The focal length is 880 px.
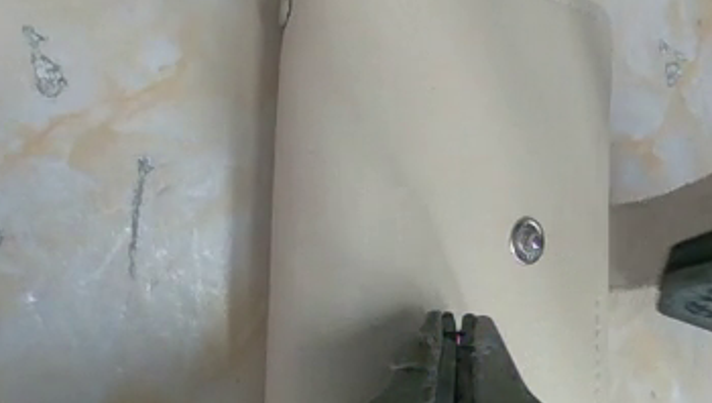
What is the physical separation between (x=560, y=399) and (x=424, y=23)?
0.077m

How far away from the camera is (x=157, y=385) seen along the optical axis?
0.453ft

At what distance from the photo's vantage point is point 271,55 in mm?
154

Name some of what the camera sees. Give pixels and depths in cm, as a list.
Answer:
- card holder (434, 121): 15.4 cm
- metal snap (529, 237): 16.4 cm

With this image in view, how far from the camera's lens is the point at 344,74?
0.146m

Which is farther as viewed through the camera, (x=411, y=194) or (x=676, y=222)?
(x=676, y=222)

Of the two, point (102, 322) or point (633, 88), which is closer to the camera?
point (102, 322)

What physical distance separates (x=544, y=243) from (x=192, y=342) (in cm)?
6.8

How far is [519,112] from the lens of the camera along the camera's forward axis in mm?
165

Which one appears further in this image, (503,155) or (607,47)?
(607,47)

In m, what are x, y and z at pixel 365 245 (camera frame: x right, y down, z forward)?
(0.002, 0.007, 0.145)

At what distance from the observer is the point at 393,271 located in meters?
0.147

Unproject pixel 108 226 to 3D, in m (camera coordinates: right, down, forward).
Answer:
(-0.037, 0.004, 0.136)

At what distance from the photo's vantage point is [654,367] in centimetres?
20.7

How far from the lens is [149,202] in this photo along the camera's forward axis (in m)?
0.140

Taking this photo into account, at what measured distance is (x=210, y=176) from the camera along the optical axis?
0.146 meters

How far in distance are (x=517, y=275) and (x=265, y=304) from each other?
47 millimetres
